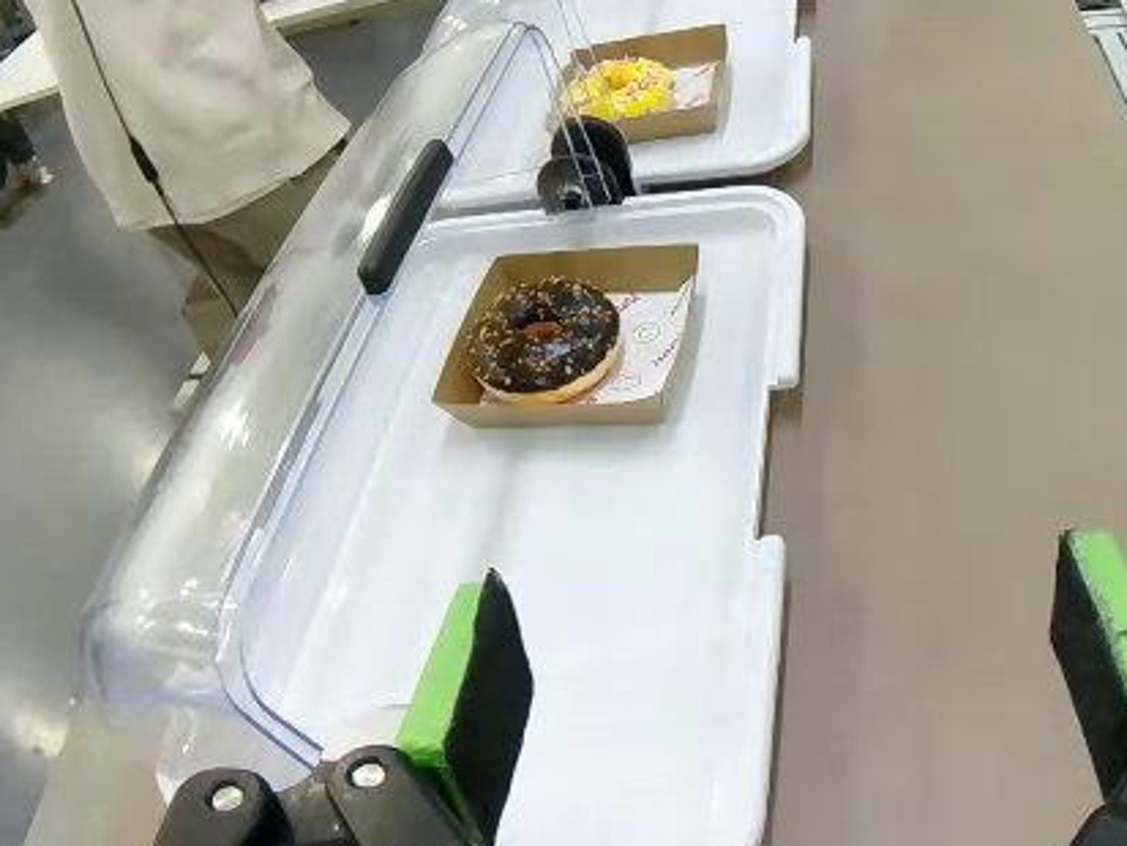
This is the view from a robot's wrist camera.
width (the chocolate donut) ... 9.1 centimetres
nearer the camera, the chocolate donut or the white tray @ <628, 549> ... the white tray
